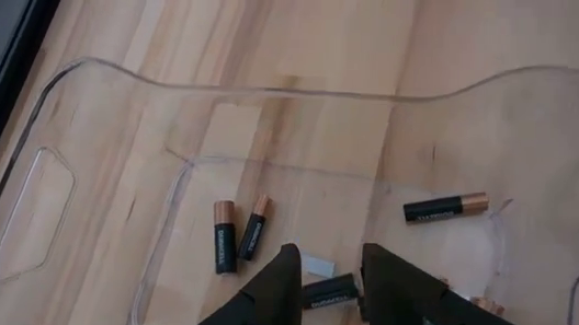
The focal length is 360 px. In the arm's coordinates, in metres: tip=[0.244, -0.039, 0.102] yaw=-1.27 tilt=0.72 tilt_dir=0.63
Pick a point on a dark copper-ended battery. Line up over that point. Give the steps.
Dark copper-ended battery: at (258, 218)
Spot straight below the gripper: (362, 289)
Gap right in the image ≈ -0.064 m
Gap up in the image ≈ 0.046 m
Image right, in the arm's axes = (cos(yaw), sin(yaw)) = (cos(-1.27), sin(-1.27)) = (0.296, -0.955)
Image up, in the arm's axes = (-sin(yaw), cos(yaw)) = (0.955, 0.296)
Move = gap right × image right + gap up × image up = -0.064 × (0.296, -0.955) + 0.046 × (0.955, 0.296) = (0.025, 0.075) m
Goal = tip + move = (0.244, -0.039) + (0.025, 0.075) = (0.269, 0.036) m
Length of the move = √(0.025² + 0.075²) = 0.079 m
Already lined up (within 0.02 m)? 0.079 ≥ 0.02, so no
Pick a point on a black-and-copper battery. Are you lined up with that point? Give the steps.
Black-and-copper battery: at (469, 204)
Spot straight below the gripper: (362, 289)
Gap right in the image ≈ 0.061 m
Gap up in the image ≈ 0.042 m
Image right, in the arm's axes = (cos(yaw), sin(yaw)) = (cos(-1.27), sin(-1.27)) = (0.296, -0.955)
Image up, in the arm's axes = (-sin(yaw), cos(yaw)) = (0.955, 0.296)
Move = gap right × image right + gap up × image up = 0.061 × (0.296, -0.955) + 0.042 × (0.955, 0.296) = (0.058, -0.046) m
Goal = tip + move = (0.244, -0.039) + (0.058, -0.046) = (0.302, -0.085) m
Length of the move = √(0.058² + (-0.046)²) = 0.074 m
Lined up (within 0.02 m)? 0.074 ≥ 0.02, so no
